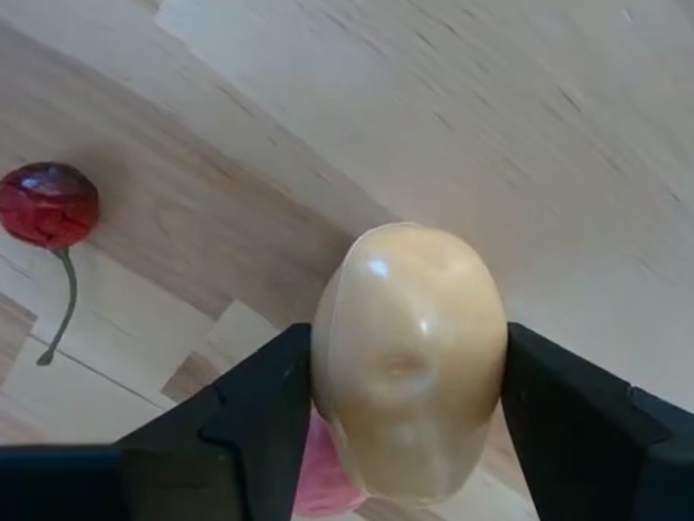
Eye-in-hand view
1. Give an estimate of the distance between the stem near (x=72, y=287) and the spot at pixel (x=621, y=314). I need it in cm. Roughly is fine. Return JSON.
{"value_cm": 14}
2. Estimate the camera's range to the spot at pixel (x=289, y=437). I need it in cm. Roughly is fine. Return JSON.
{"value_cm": 8}
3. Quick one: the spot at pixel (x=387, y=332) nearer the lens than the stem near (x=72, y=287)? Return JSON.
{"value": true}
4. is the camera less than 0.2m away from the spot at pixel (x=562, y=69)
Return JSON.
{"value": true}
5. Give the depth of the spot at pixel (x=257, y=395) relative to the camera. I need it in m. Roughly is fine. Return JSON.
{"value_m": 0.07}
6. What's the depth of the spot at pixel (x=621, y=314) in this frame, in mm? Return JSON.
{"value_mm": 115}
